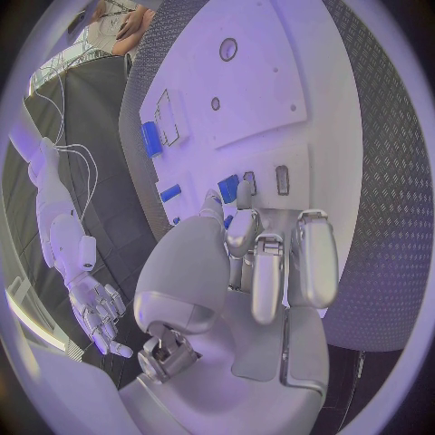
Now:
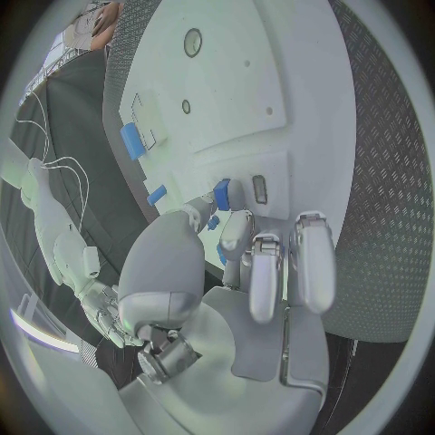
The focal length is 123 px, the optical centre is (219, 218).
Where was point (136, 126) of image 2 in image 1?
[157, 124]
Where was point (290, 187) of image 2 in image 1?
[309, 178]
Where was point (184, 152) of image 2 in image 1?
[206, 149]
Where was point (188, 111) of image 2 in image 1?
[216, 108]
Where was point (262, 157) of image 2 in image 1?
[285, 149]
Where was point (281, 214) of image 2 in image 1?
[301, 205]
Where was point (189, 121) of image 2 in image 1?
[216, 118]
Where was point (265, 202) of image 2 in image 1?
[286, 193]
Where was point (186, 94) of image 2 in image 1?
[217, 93]
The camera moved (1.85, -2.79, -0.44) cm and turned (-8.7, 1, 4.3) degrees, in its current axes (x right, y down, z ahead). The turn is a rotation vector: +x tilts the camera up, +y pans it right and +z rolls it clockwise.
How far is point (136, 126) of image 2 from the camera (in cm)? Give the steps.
Match in image 1: (157, 124)
Lens distortion: too large to triangulate
Depth by eye: about 17.7 cm
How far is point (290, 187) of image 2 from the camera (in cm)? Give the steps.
Match in image 1: (309, 178)
Lens distortion: too large to triangulate
Depth by eye: about 9.3 cm
